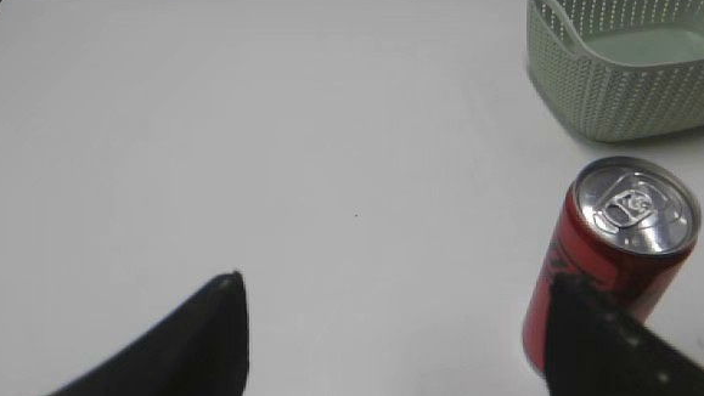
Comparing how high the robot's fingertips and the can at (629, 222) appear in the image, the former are lower.
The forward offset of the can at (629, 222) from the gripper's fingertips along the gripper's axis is 0.128 metres.
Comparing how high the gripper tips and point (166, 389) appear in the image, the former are higher.
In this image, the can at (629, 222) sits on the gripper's right.
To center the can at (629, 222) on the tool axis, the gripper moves 0.100 metres to the right and 0.041 metres down.
